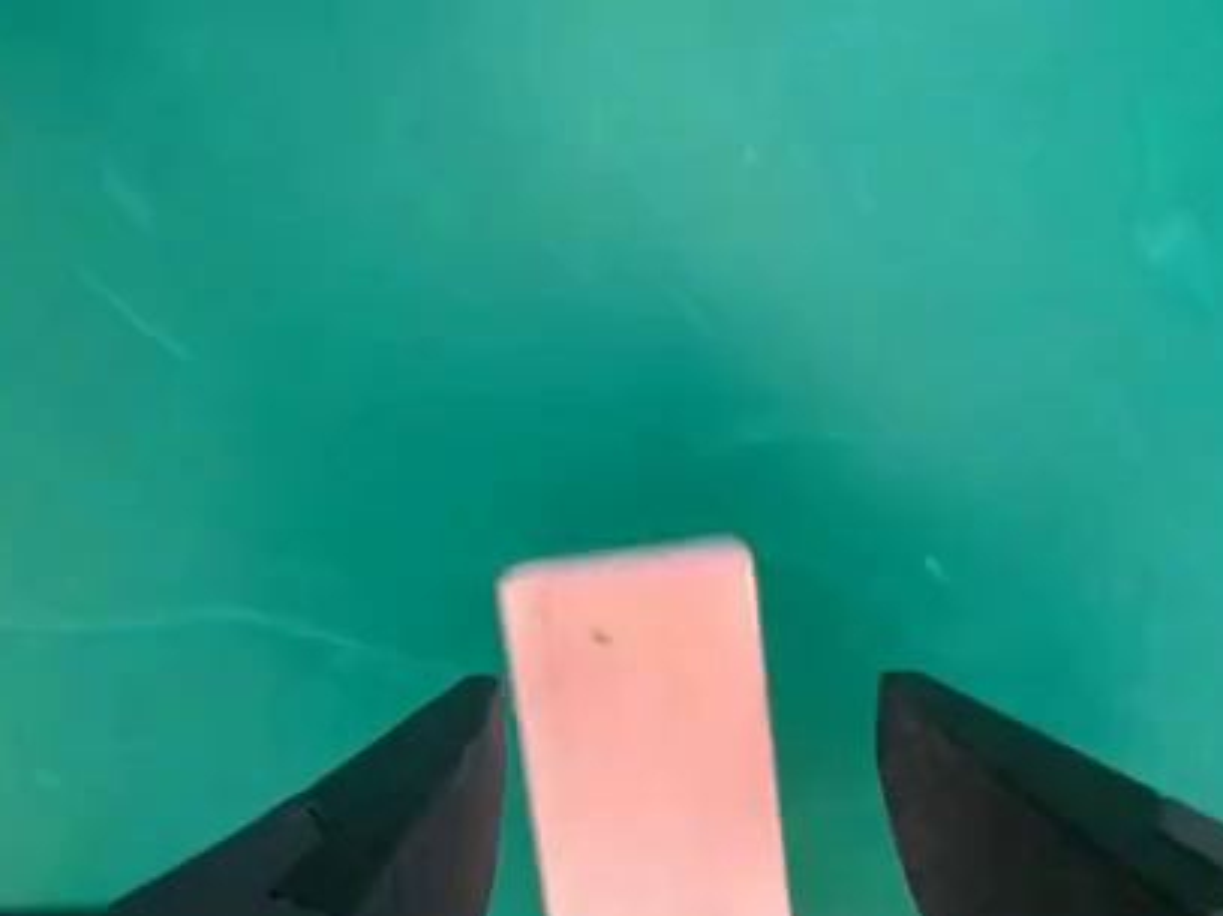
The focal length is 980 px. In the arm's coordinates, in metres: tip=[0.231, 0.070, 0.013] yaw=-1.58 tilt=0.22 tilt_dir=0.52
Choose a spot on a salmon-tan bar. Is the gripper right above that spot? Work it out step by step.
Salmon-tan bar: at (650, 812)
Spot straight below the gripper: (688, 711)
Error right in the image: about -0.004 m
Error up in the image: about -0.010 m
Image right, in the arm's axes = (cos(yaw), sin(yaw)) = (cos(-1.58), sin(-1.58)) = (-0.009, -1.000)
Image up, in the arm's axes = (-sin(yaw), cos(yaw)) = (1.000, -0.009)
Move = error right * image right + error up * image up = -0.004 * (-0.009, -1.000) + (-0.010) * (1.000, -0.009) = (-0.010, 0.004) m
Goal = tip + move = (0.231, 0.070) + (-0.010, 0.004) = (0.221, 0.074) m
Distance to move = sqrt((-0.010)^2 + 0.004^2) = 0.011 m
Lined up (within 0.02 m)? 0.011 < 0.02, so yes
